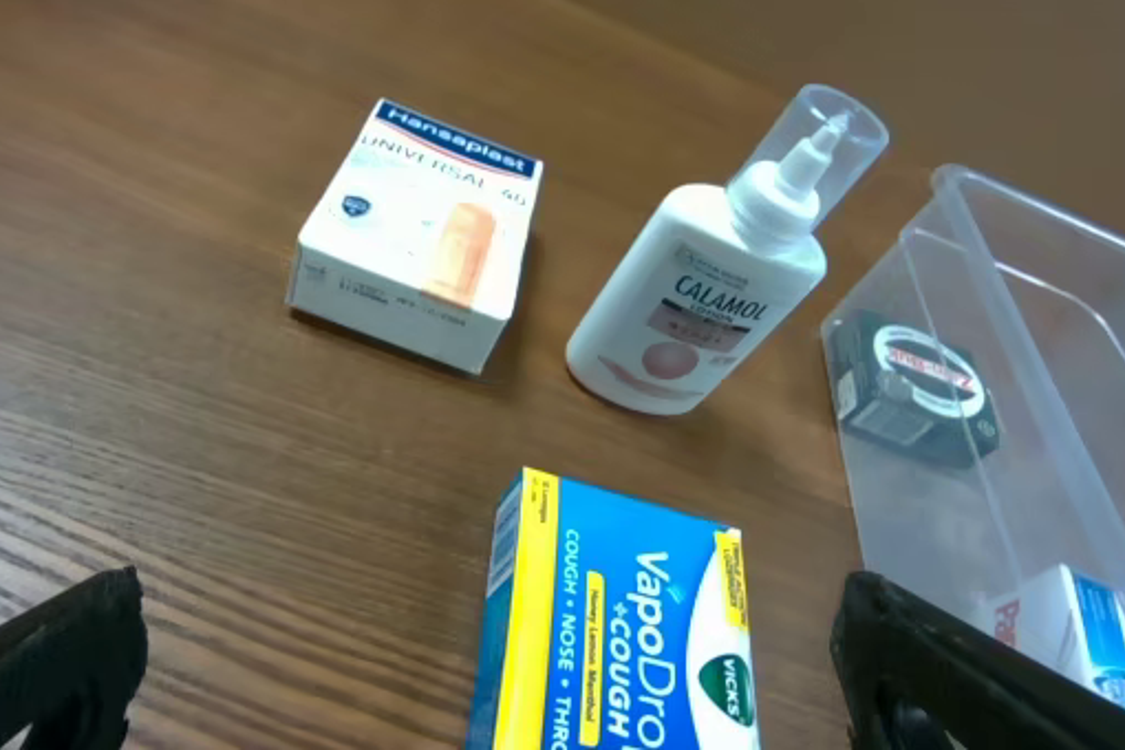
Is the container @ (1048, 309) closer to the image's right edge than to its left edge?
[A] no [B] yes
B
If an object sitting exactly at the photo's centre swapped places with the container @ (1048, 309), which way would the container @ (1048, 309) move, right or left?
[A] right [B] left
B
